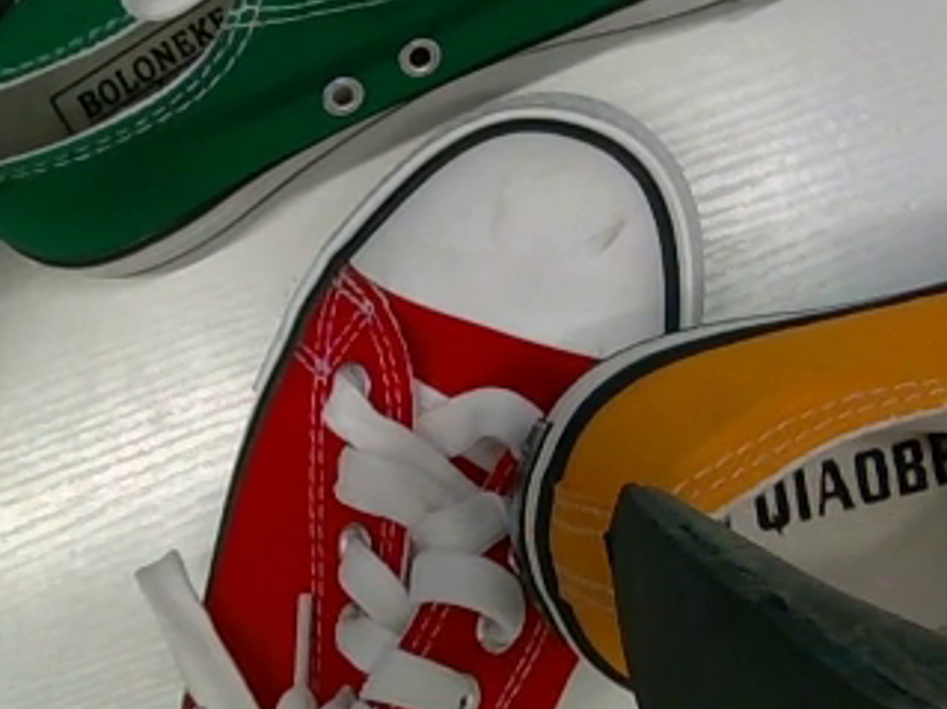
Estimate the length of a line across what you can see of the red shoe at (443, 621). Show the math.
True size ~ 7.8 cm
Endpoints: (223, 530), (568, 673)
Size in the image = sqrt((568 - 223)**2 + (673 - 530)**2) = 373 px
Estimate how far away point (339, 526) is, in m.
0.240
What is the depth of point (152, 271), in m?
0.288
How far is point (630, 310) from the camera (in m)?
0.228
